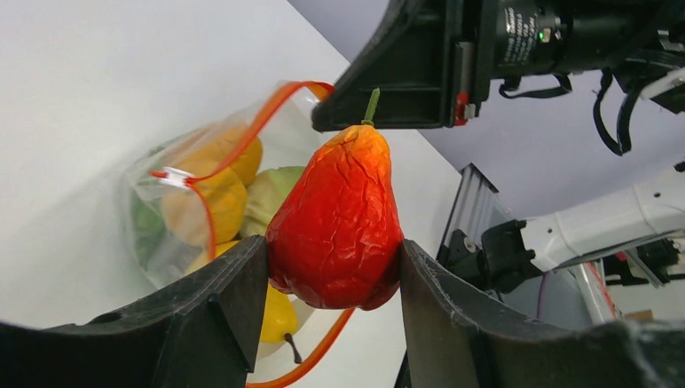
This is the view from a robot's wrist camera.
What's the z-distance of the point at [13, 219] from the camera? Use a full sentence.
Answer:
The estimated depth of the point at [13, 219] from the camera is 33.1cm.
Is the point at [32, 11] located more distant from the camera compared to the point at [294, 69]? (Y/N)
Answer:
N.
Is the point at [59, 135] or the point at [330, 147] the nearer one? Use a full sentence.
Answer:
Of the point at [59, 135] and the point at [330, 147], nearest the camera position is the point at [330, 147].
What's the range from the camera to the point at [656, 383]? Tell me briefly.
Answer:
The camera is separated from the point at [656, 383] by 2.9cm.
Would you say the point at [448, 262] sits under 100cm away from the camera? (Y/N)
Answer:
Y.
